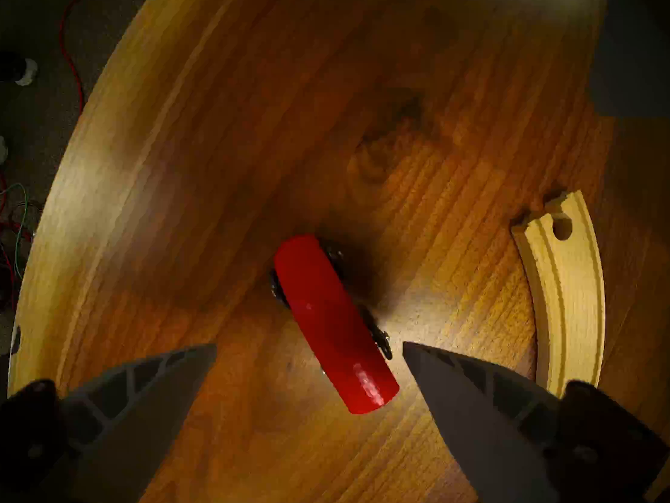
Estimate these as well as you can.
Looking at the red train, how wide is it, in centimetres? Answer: 2.3 cm
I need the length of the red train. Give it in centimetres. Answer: 7.5 cm
